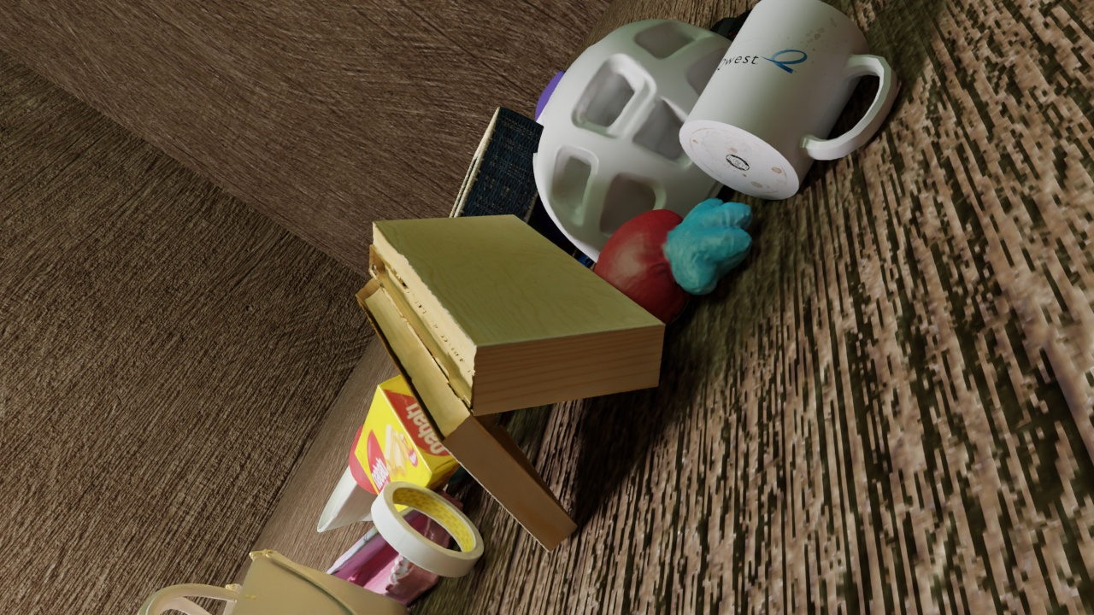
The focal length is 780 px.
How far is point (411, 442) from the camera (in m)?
0.724
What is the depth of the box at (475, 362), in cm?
56.0
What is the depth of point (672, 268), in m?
0.513
